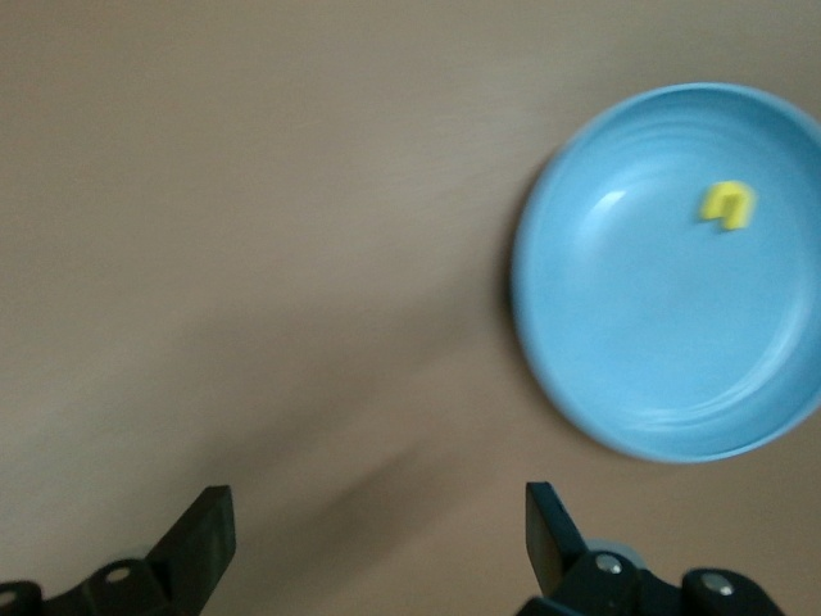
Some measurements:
Q1. As pictured, are the gripper fingers to the left or the right of the blue plate located at x=642, y=334?
A1. left

Q2. With the gripper camera fixed, should the small yellow letter be shifted right or left to centre it horizontally?
A2. left

Q3. Which direction in the image, down or up, should the small yellow letter be moved toward the blue plate located at x=642, y=334?
A3. down

